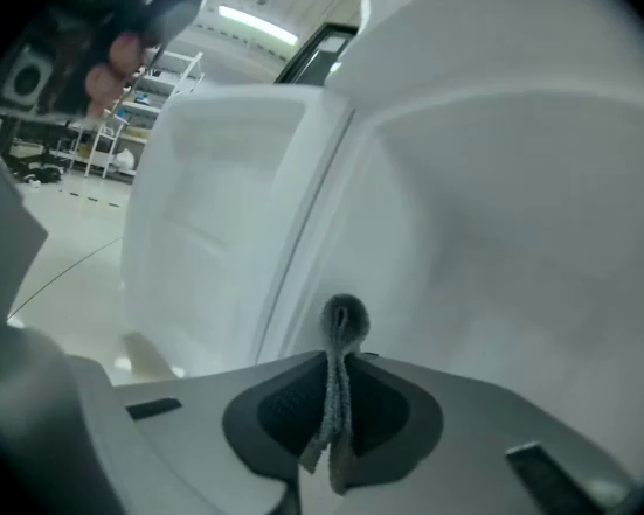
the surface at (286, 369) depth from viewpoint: 74 mm
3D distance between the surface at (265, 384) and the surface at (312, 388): 27 mm
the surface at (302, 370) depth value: 75 mm
